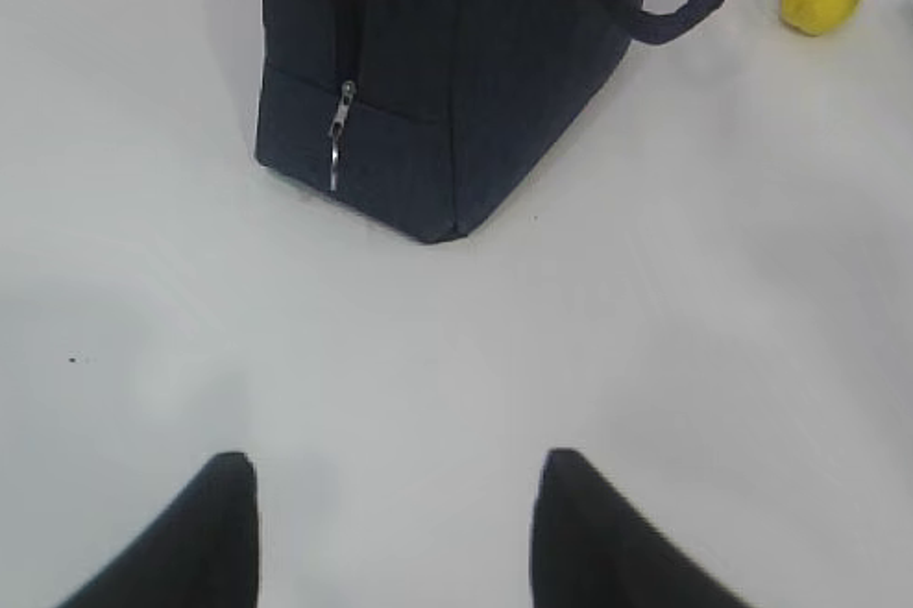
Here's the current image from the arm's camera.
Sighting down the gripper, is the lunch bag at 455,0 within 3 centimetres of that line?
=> no
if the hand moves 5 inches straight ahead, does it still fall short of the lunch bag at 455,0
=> yes
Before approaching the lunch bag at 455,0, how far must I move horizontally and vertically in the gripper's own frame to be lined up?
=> right 2.6 centimetres and up 4.5 centimetres
